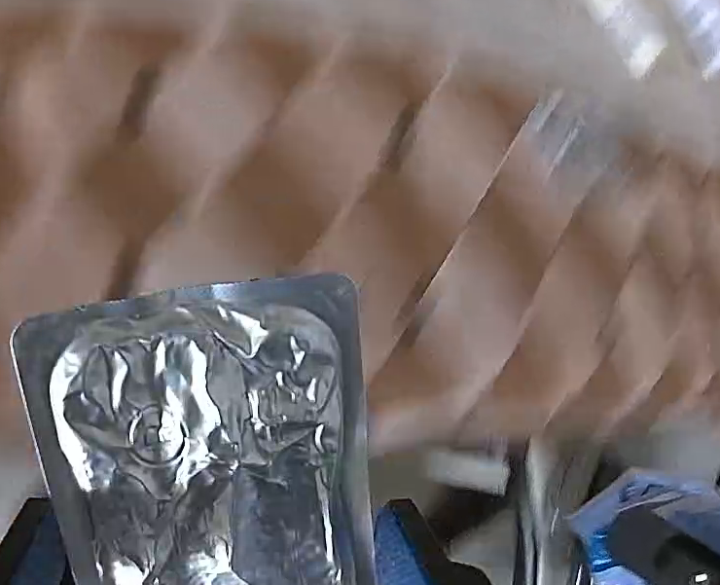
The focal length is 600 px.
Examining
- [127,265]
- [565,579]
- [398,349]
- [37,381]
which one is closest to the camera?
[37,381]

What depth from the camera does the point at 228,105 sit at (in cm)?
26.3

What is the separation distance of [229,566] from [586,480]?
0.65 meters

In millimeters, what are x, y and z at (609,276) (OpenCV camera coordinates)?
(147, -11, 328)

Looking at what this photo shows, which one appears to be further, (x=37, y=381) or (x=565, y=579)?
(x=565, y=579)

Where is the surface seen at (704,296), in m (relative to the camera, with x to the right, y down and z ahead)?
(0.243, -0.003, 0.367)

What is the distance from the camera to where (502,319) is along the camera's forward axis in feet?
0.95

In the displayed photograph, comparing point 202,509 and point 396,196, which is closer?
point 202,509

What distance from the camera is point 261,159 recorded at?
0.26 meters

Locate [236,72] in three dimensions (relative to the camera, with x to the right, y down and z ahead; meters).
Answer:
(-0.055, -0.107, 0.270)

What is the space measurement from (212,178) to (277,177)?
0.03 meters

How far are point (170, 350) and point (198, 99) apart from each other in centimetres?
19.5

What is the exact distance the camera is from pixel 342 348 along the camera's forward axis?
9.9cm

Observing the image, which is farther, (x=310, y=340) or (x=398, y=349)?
(x=398, y=349)

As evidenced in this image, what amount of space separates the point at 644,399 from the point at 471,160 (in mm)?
175

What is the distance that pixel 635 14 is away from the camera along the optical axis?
433 mm

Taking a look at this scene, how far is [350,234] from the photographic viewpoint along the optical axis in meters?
0.27

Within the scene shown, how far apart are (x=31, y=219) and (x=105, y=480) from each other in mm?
165

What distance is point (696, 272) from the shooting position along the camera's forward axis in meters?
0.37

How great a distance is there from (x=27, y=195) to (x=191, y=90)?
9.0cm

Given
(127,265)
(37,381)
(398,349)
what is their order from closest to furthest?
(37,381)
(127,265)
(398,349)

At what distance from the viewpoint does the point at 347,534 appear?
9.9cm

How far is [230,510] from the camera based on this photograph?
9.5cm
